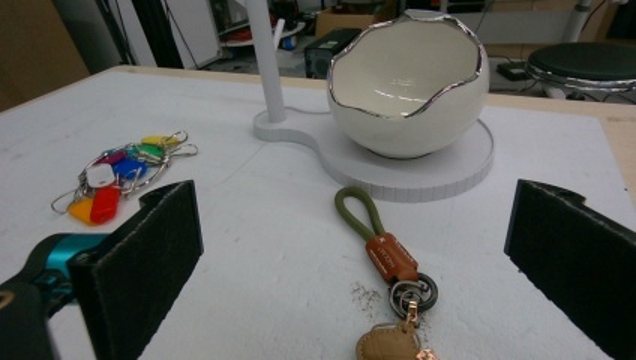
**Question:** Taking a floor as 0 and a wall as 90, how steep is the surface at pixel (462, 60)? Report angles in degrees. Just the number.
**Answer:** 86

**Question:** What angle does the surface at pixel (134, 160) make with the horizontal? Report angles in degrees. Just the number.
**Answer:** 11

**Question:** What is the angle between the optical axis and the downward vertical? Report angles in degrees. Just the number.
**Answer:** 52

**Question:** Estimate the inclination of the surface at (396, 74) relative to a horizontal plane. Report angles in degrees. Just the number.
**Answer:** 76

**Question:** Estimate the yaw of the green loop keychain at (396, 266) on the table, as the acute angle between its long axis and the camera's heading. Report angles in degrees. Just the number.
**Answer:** 19

